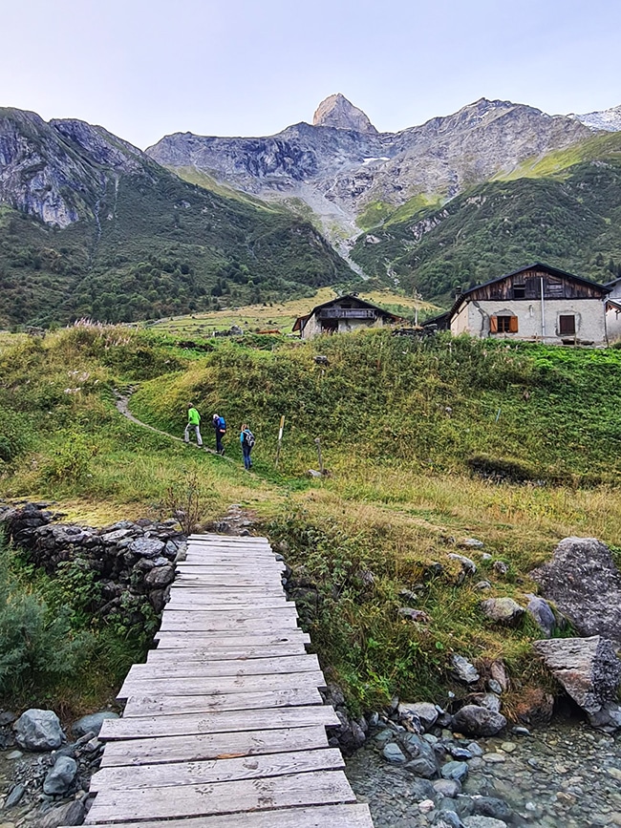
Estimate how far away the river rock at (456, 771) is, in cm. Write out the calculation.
Opposite edges: (440, 771), (468, 771)
True size ≈ 28.7 cm
Size in the image = 468 − 440 = 28 px
Focal length ≈ 500 px
Distance = focal length × true size ÷ size in the image = 500 × 28.7 ÷ 28 = 512.5 cm
